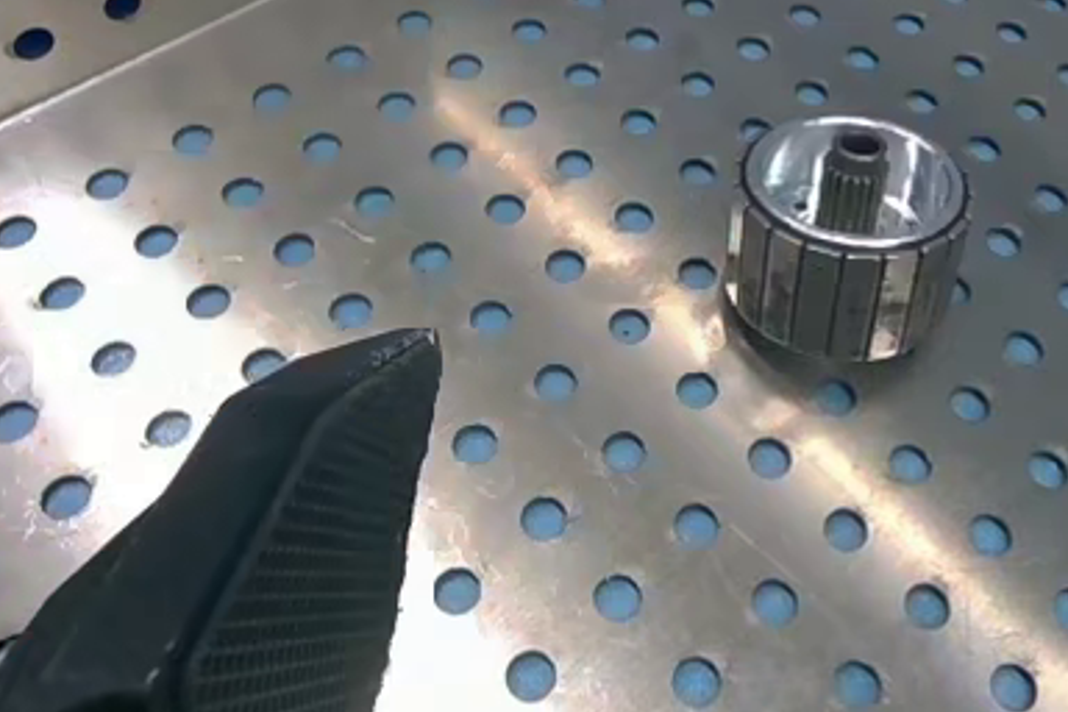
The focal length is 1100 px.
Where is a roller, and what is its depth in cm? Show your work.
Pixel: (849, 240)
Opposite edges: (733, 221), (958, 258)
Span in the image = sqrt((958 - 733)^2 + (258 - 221)^2) = 228 px
Physical span ≈ 3.7 cm
Depth = focal length * physical span / span in the image = 1100 * 3.7 / 228 = 17.9 cm
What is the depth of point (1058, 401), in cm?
19.2
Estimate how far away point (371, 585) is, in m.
0.081
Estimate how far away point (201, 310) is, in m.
0.184
